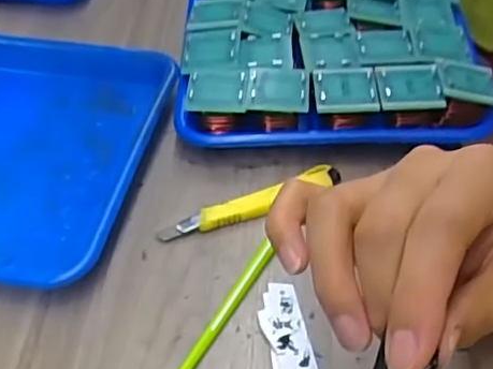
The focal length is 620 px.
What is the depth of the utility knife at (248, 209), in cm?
44.9
